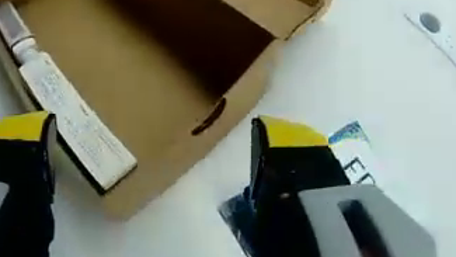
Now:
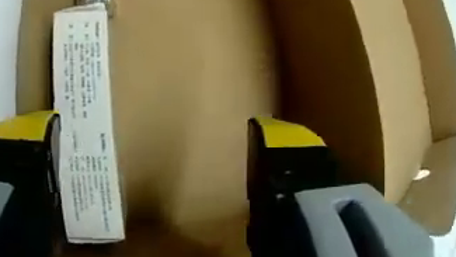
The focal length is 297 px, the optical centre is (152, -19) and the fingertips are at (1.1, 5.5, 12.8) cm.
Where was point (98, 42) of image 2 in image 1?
[51, 67]
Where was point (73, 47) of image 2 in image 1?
[38, 75]
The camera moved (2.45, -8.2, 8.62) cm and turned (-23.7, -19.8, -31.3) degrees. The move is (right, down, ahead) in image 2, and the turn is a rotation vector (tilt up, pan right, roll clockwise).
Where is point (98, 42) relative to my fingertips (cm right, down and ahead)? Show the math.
Match in image 1: (51, 67)
Lens distortion: large, but it mostly cancels out here
With the camera's turn undone = (51, 67) rotated by (23.7, 19.8, 31.3) degrees = (159, -89)
Parallax in y = -89 - 42 = -131 px
Pixels from centre = -89 - (-19) = -70 px
Depth = (focal length * move down - pixels from centre * move ahead) / parallax = (297 * (-8.2) - (-70) * 8.62) / (-131) = (-2435.4 - (-603.4)) / (-131) = -1832 / (-131) = 14.0 cm
Right of the camera = (x - centre x) * depth / focal length = (98 - 152) * 14.0 / 297 = -2.5 cm
Down from the camera = (y - centre y) * depth / focal length = (42 - (-19)) * 14.0 / 297 = 2.9 cm
From the fingertips = (right, down, depth) - fingertips = (-2.5, 2.9, 14.0) - (1.1, 5.5, 12.8) = (-3.6, -2.6, 1.2) cm
If I closed now, would that point be between the fingertips? no
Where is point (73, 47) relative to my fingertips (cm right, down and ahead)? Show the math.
Match in image 1: (38, 75)
Lens distortion: large, but it mostly cancels out here
With the camera's turn undone = (38, 75) rotated by (23.7, 19.8, 31.3) degrees = (146, -88)
Parallax in y = -88 - 47 = -135 px
Pixels from centre = -88 - (-19) = -69 px
Depth = (focal length * move down - pixels from centre * move ahead) / parallax = (297 * (-8.2) - (-69) * 8.62) / (-135) = (-2435.4 - (-594.78)) / (-135) = -1840.62 / (-135) = 13.6 cm
Right of the camera ~ -3.8 cm
Down from the camera ~ 3.1 cm
From the fingertips = (right, down, depth) - fingertips = (-3.8, 3.1, 13.6) - (1.1, 5.5, 12.8) = (-4.9, -2.4, 0.8) cm
If I closed now, would that point be between the fingertips? no
